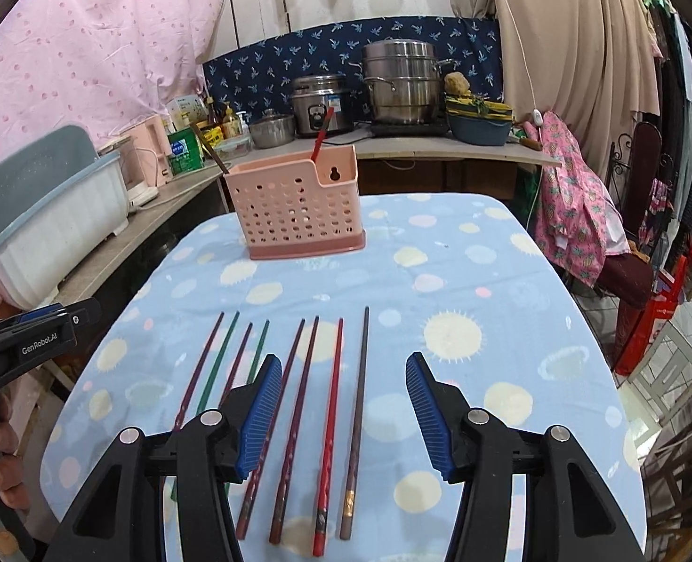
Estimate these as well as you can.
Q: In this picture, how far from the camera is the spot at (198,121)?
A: 113.2 centimeters
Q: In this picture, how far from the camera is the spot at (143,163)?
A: 68.8 centimeters
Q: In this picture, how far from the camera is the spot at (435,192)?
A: 94.2 centimeters
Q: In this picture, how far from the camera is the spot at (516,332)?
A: 26.7 centimeters
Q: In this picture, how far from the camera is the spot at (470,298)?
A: 31.8 centimeters
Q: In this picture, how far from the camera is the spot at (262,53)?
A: 103.1 centimeters
